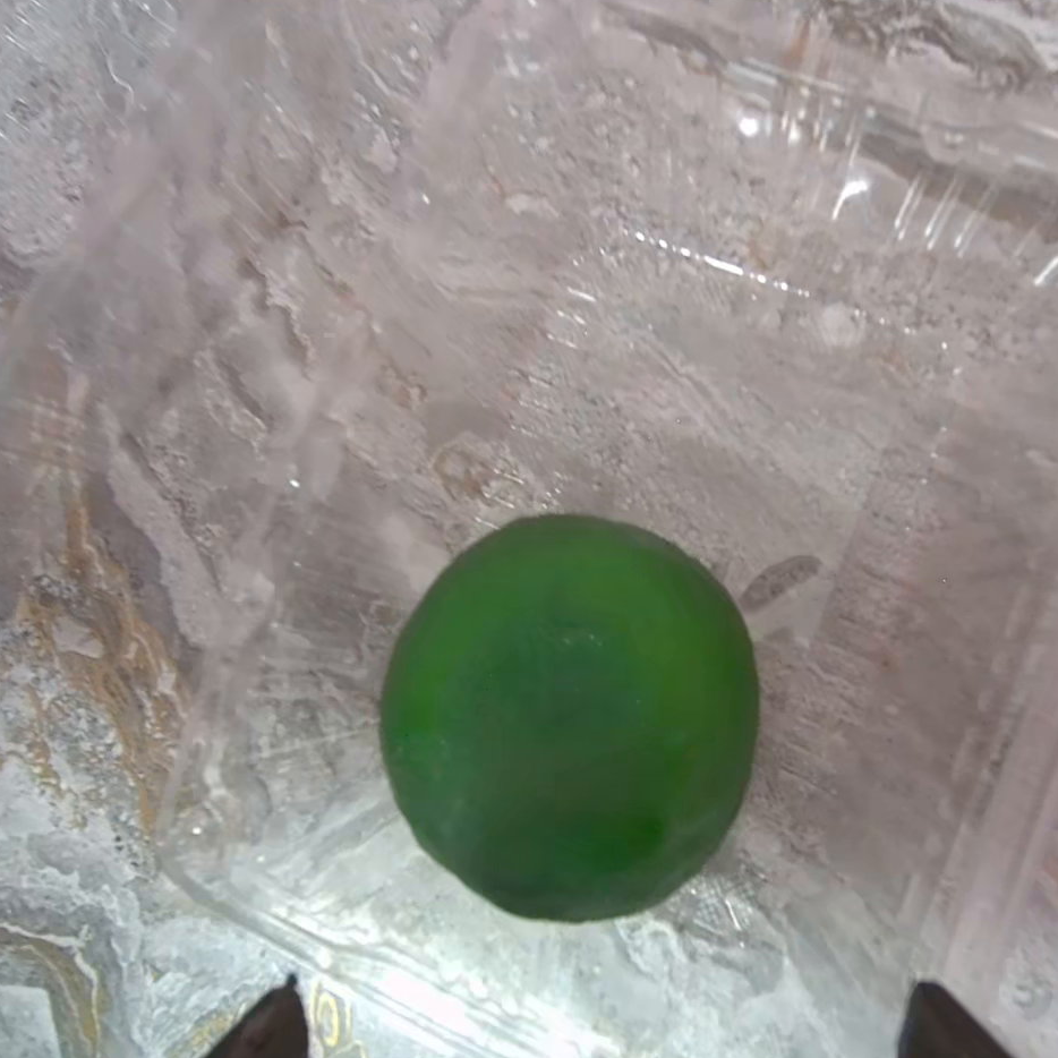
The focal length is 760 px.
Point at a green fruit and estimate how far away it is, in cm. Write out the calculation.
Pixel: (572, 673)
Opposite edges: (384, 688), (753, 749)
Apparent size = sqrt((753 - 384)^2 + (749 - 688)^2) = 374 px
Actual size: about 6.5 cm
Depth = focal length * actual size / apparent size = 760 * 6.5 / 374 = 13.2 cm
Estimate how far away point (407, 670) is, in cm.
13.5
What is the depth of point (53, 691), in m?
0.20
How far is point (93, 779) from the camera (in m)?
0.20
